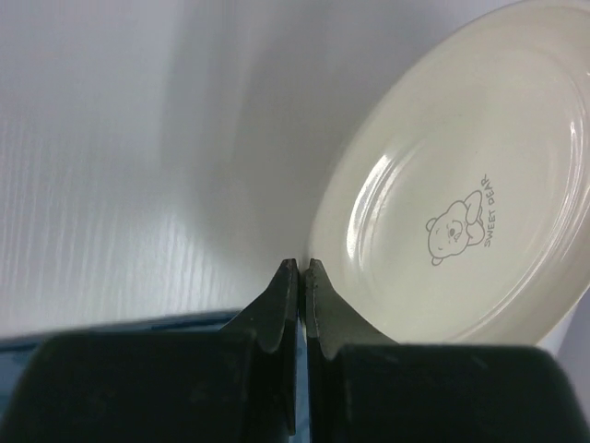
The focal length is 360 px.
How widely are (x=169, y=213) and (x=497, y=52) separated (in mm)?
153

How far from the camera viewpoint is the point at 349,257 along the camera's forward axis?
0.158m

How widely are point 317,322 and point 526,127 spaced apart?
0.149 m

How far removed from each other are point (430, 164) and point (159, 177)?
0.390ft

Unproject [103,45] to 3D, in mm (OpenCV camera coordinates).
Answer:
(-73, -66, 132)

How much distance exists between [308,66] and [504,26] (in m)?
0.087

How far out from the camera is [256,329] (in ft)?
0.258

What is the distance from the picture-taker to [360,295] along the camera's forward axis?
16.6 cm

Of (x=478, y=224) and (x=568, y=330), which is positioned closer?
(x=478, y=224)

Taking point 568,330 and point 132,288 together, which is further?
point 568,330

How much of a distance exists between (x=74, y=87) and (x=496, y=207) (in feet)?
0.644

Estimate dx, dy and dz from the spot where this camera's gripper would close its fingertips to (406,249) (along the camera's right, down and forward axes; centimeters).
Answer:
(4.9, -0.6, 2.0)

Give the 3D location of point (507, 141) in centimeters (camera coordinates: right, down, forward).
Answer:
(9.7, -3.8, 16.7)

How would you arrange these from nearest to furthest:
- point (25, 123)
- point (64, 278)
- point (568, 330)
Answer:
point (25, 123) → point (64, 278) → point (568, 330)

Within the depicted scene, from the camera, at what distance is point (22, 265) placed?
0.458ft

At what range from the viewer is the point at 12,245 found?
0.446 ft

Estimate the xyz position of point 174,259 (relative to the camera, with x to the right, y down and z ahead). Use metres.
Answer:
(-0.060, 0.018, 0.174)

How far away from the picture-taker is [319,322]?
83 mm

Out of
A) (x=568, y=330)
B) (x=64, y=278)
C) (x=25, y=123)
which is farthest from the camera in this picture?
(x=568, y=330)

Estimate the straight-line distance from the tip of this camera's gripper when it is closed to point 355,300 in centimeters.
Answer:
3.4

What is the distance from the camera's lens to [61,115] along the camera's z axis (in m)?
0.132

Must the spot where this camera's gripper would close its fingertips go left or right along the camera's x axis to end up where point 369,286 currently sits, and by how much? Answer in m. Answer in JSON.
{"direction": "right", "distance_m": 0.031}

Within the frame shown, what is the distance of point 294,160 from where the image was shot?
0.194 metres

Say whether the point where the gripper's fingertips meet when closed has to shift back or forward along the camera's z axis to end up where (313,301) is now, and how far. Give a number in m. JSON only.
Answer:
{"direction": "back", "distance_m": 0.052}

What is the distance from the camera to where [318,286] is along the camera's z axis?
4.32 inches

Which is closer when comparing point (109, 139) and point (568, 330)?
point (109, 139)
